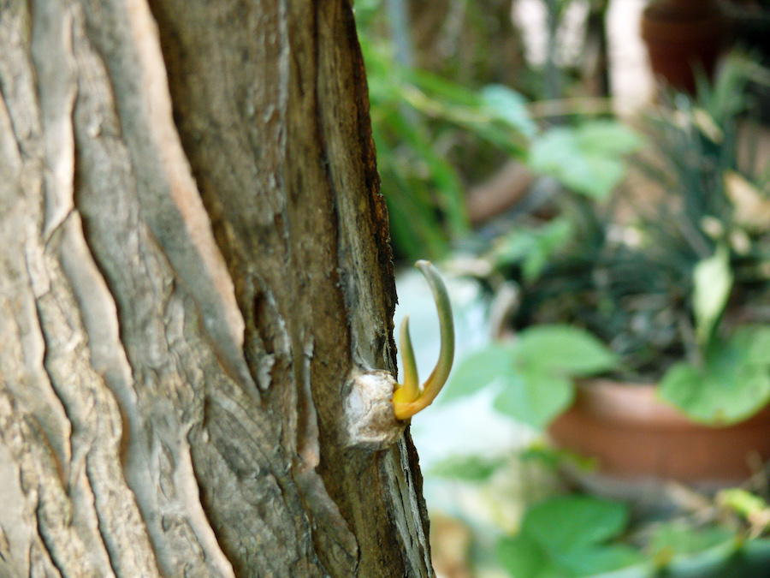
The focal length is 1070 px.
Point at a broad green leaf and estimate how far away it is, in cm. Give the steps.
Pixel: (573, 523)
Opposite edges: (521, 528), (627, 517)
Span in the image = sqrt((627 - 521)**2 + (528 - 517)**2) = 107 px
True span ~ 7.2 cm
Distance = focal length * true span / span in the image = 1070 * 7.2 / 107 = 72.0 cm
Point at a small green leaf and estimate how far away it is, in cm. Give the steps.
Pixel: (584, 156)
Opposite edges: (529, 158), (638, 146)
Span in the image = sqrt((638 - 529)**2 + (158 - 146)**2) = 110 px
True span ~ 7.8 cm
Distance = focal length * true span / span in the image = 1070 * 7.8 / 110 = 75.9 cm
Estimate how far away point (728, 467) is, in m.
0.750
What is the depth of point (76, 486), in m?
0.368
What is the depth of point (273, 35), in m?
0.351
